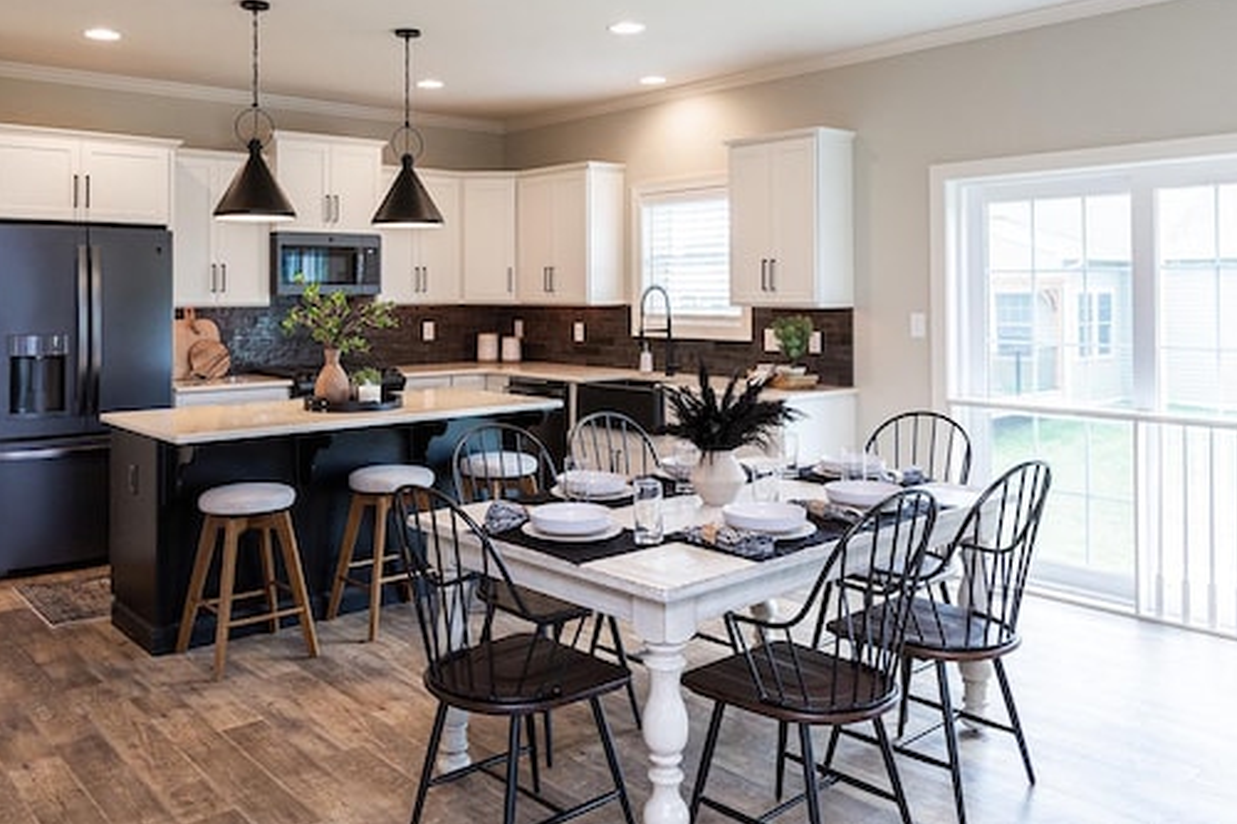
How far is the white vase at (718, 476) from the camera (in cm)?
309.4
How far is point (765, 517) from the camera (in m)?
2.811
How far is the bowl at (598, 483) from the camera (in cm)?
327.5
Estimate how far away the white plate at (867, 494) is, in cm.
317.3
